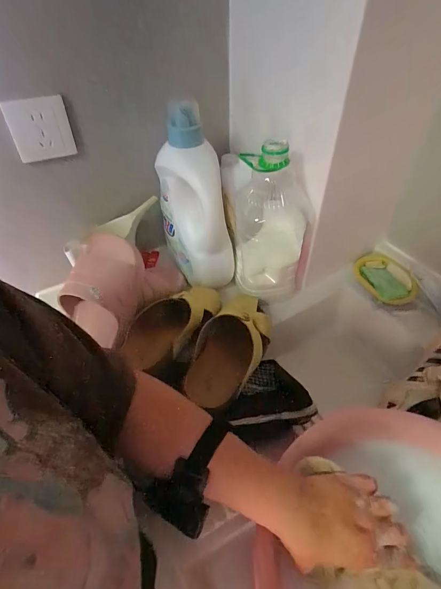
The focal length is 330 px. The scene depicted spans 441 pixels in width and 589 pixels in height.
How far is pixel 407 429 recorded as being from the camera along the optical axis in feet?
1.490

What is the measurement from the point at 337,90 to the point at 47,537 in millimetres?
528

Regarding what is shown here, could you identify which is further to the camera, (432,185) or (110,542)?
(432,185)

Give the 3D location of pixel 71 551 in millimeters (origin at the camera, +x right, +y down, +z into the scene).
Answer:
(-85, 147, 191)

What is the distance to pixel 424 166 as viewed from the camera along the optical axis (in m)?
0.753

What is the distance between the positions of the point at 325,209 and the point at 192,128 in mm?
446

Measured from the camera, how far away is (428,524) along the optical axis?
435 millimetres

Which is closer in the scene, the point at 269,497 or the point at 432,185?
the point at 269,497

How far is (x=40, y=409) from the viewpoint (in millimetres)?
235

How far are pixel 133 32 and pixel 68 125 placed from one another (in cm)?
20.9

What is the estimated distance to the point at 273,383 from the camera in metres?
0.548

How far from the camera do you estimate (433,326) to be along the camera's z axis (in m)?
0.629

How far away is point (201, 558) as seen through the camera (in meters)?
0.409

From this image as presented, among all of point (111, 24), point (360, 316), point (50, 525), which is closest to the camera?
point (50, 525)

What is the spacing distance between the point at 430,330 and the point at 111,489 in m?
0.613

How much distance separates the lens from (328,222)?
88.3 centimetres

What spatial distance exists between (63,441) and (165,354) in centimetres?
27.4

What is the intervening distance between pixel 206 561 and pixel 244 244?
0.461m

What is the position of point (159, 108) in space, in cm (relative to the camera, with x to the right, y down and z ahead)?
(-9.4, -28.8, 51.9)

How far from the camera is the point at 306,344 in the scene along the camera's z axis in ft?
2.337

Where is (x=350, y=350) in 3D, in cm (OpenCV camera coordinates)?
(26.4, 11.4, 68.0)

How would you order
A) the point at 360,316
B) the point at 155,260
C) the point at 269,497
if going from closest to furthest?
the point at 269,497, the point at 360,316, the point at 155,260

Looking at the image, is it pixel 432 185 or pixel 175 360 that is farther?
pixel 432 185
